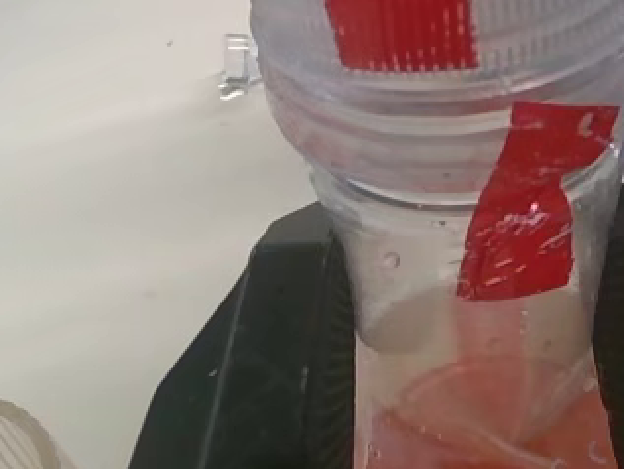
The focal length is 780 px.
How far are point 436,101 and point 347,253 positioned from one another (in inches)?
0.96

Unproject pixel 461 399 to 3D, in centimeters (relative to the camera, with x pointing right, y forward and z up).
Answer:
(1.7, 8.9, -1.8)

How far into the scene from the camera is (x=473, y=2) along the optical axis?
55mm

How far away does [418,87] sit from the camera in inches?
2.33

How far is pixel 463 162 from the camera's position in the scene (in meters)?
0.064

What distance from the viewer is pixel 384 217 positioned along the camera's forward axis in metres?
0.072

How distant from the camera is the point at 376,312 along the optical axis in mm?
83

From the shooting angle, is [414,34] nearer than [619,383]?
Yes

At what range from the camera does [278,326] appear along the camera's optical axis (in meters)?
0.068

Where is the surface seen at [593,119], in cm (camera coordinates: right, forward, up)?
(2.3, 6.2, 0.9)

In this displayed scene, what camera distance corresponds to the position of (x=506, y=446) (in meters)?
0.092

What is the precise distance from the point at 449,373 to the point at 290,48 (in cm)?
4.1

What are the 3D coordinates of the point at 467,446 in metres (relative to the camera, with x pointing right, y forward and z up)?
(0.018, 0.094, -0.025)

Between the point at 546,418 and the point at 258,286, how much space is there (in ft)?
0.129

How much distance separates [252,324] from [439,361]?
0.025 m

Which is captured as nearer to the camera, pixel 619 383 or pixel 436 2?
pixel 436 2

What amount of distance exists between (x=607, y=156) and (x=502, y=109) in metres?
0.013

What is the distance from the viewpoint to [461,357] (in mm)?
83

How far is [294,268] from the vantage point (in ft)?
0.244
